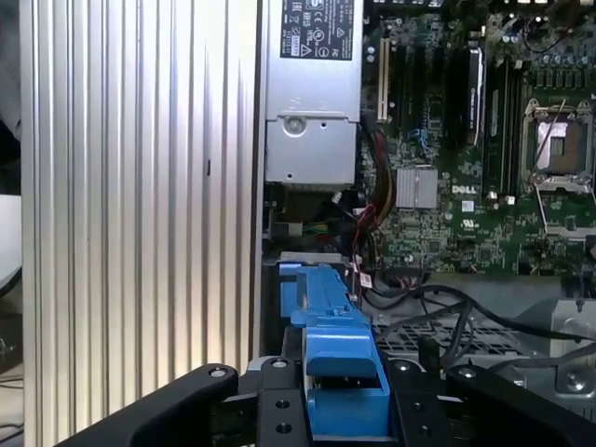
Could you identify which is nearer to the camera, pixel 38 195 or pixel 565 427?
pixel 565 427

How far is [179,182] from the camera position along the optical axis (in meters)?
0.438

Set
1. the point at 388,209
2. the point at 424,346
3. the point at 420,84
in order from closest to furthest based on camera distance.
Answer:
the point at 424,346 → the point at 388,209 → the point at 420,84

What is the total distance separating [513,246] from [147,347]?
1.454 feet

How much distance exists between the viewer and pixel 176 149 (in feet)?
1.433

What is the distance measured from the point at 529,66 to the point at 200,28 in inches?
14.45

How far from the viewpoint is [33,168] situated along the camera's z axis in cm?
43.8

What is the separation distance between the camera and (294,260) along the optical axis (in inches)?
10.76

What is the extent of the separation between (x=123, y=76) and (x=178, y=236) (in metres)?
0.198

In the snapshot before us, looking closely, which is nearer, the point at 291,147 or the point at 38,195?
the point at 291,147

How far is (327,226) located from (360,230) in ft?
0.107

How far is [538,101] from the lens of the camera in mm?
403

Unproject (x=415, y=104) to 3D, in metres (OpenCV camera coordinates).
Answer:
(0.130, -0.136, 0.404)

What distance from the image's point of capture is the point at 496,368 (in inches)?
11.96

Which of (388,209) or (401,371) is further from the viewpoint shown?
(388,209)

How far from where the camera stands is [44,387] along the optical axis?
44.3 centimetres

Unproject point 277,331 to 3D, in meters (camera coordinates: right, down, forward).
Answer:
(-0.015, 0.078, 0.280)

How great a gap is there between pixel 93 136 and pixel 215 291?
235 millimetres

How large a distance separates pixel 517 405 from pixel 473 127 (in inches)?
11.83

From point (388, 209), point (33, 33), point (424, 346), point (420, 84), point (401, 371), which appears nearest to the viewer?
point (401, 371)

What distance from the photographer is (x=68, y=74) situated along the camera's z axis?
43.1 centimetres

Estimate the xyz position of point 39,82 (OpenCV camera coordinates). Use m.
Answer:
(-0.306, -0.173, 0.432)

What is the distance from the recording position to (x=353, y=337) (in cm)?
10.8
